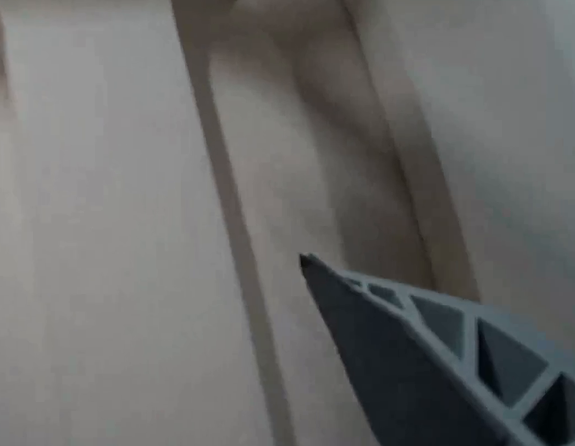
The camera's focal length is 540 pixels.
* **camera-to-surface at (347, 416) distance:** 1.83 meters.
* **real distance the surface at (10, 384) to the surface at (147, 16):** 1.11 meters.
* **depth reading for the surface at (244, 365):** 1.49 meters.
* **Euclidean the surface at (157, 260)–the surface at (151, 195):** 0.17 meters.
